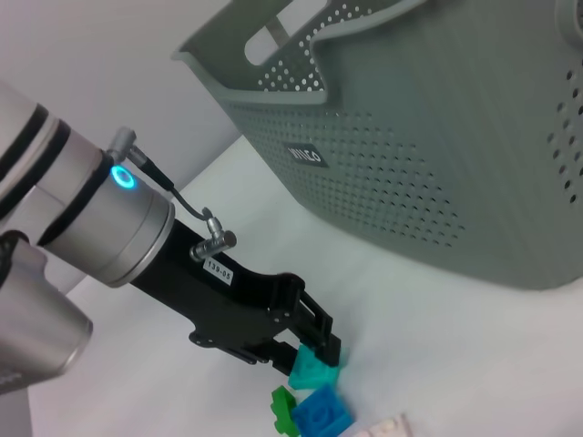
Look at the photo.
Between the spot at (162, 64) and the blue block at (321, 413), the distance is 60 cm.
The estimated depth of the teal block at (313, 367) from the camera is 38 cm.
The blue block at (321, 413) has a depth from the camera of 34 cm.
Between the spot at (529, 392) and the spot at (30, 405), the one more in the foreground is the spot at (529, 392).
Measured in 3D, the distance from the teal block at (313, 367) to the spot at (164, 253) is 15 cm.
